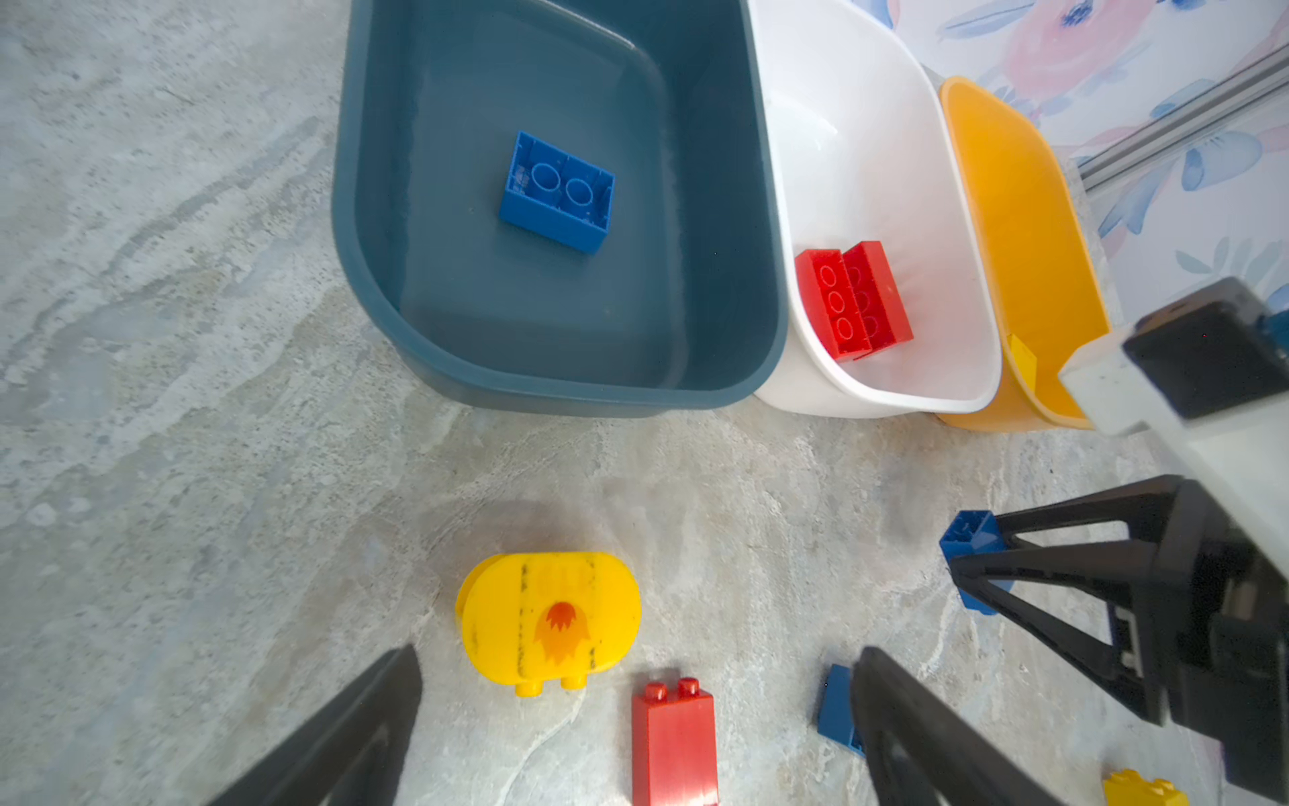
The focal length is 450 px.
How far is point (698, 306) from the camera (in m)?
0.238
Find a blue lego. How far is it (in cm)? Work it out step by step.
Location: (557, 199)
Opposite edges: (508, 174), (610, 214)
Size in the image = √((610 − 508)² + (214 − 174)²) = 110 px
Actual size ≈ 4.9 cm
Distance = focal length × actual size ÷ size in the image = 450 × 4.9 ÷ 110 = 20.0 cm
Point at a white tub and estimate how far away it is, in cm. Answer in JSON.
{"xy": [861, 152], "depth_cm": 34.1}
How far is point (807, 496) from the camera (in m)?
0.260
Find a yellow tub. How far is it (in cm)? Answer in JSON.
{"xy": [1049, 309], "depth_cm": 37.0}
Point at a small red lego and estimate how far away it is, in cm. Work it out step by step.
Location: (673, 717)
Opposite edges: (632, 741), (715, 741)
Size in the image = 715 − 632 = 83 px
Actual size ≈ 3.5 cm
Distance = focal length × actual size ÷ size in the image = 450 × 3.5 ÷ 83 = 19.0 cm
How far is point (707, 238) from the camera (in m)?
0.237
